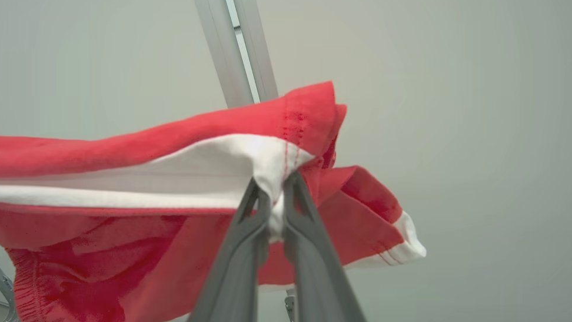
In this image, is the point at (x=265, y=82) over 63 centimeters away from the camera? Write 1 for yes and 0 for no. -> 0
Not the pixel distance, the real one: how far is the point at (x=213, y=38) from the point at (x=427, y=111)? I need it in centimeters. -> About 24.9 centimeters apart.
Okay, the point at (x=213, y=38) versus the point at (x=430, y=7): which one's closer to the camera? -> The point at (x=430, y=7) is closer.
